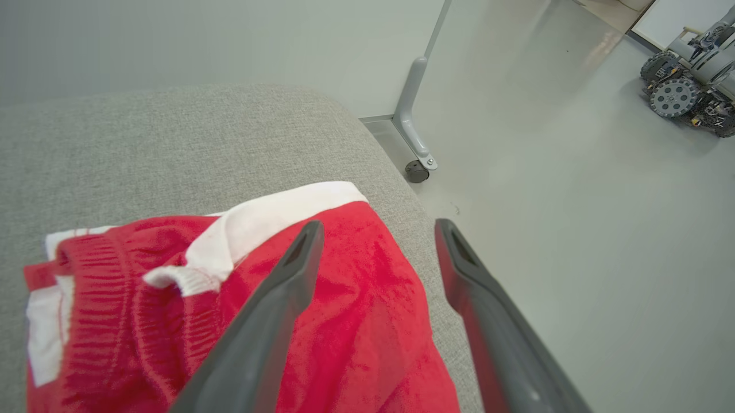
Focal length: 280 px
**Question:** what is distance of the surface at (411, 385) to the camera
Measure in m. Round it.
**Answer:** 0.13 m

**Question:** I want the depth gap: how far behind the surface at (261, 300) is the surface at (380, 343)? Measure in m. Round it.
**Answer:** 0.06 m

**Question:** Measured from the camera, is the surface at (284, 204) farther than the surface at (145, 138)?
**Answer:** nope

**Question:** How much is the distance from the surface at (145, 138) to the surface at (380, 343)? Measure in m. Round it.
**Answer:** 0.22 m

